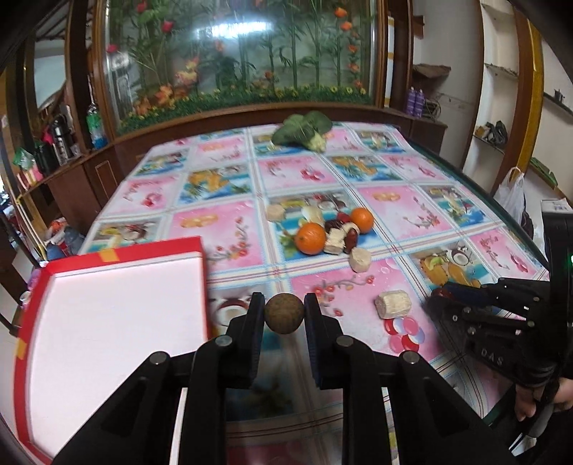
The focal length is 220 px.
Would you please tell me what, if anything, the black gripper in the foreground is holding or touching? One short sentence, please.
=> The gripper appears to have a small round brown object between its fingers.
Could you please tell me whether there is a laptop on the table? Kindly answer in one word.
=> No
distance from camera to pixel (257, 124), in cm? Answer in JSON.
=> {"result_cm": 114.7}
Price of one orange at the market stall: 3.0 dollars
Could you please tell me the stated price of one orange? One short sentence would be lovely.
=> The stated price of one orange is 3.0 dollars.
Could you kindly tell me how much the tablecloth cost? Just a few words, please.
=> Sorry, the photo can't tell me.
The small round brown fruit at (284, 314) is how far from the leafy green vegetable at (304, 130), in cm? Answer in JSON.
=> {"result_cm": 43.6}
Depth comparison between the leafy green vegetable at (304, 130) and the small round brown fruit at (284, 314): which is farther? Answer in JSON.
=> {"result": "leafy green vegetable"}
